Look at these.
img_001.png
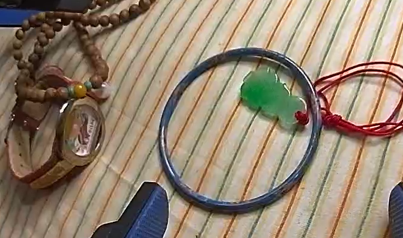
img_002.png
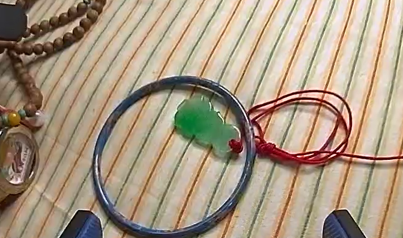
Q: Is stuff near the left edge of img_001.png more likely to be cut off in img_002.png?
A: Yes
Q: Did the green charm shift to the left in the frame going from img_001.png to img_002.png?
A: Yes
